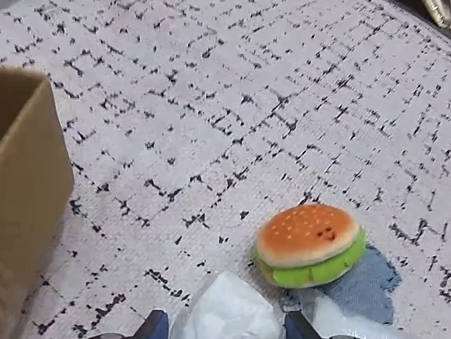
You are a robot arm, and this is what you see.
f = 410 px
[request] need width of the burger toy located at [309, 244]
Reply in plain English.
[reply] Around 6.1 centimeters across.
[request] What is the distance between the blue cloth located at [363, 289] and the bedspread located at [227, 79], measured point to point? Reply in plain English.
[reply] Estimated: 19.5 centimeters.
